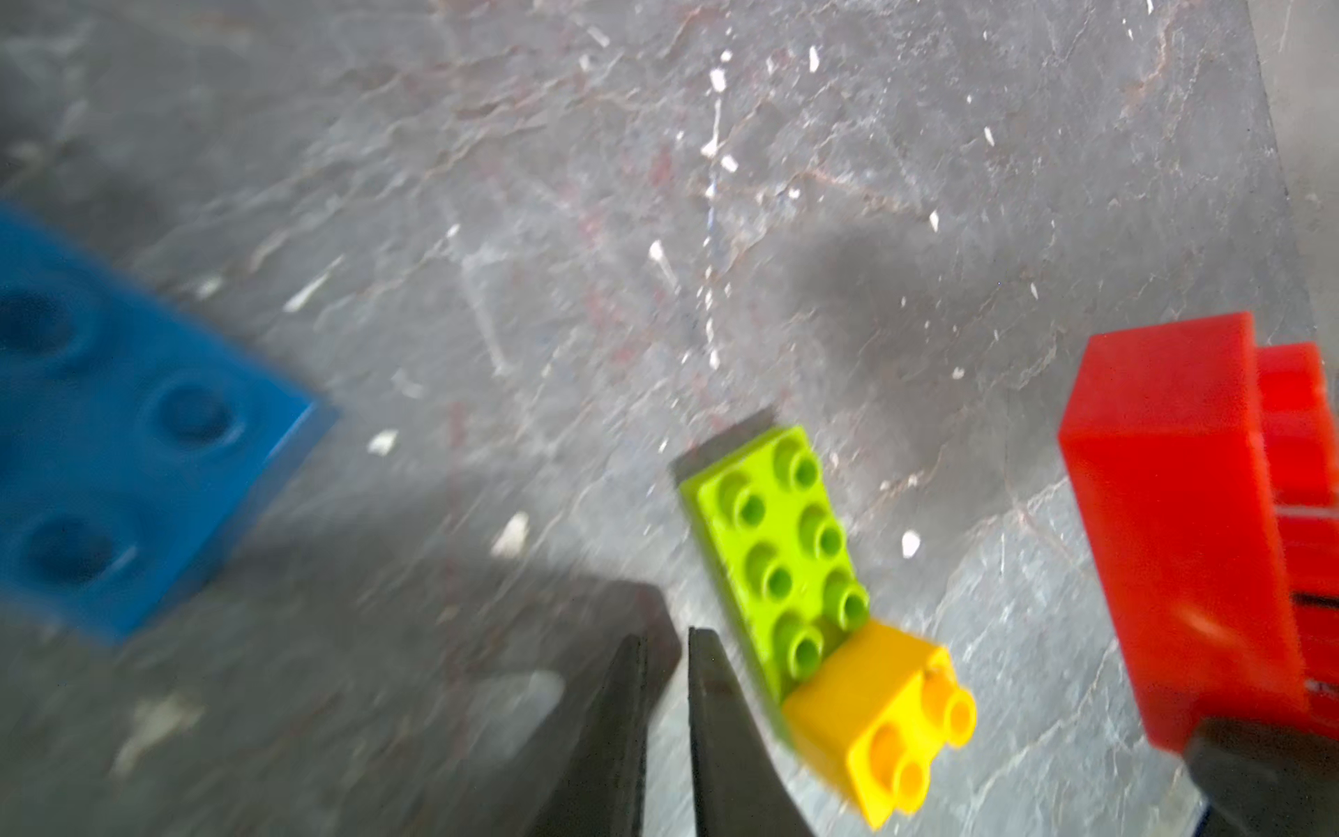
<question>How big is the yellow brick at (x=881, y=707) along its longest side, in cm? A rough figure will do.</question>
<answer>3 cm.</answer>
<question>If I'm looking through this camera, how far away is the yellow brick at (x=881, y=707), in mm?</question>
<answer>89 mm.</answer>
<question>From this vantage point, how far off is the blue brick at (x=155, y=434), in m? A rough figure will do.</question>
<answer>0.05 m.</answer>
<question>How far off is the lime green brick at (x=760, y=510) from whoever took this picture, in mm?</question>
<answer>99 mm.</answer>
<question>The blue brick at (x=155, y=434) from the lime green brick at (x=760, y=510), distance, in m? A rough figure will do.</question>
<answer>0.09 m.</answer>
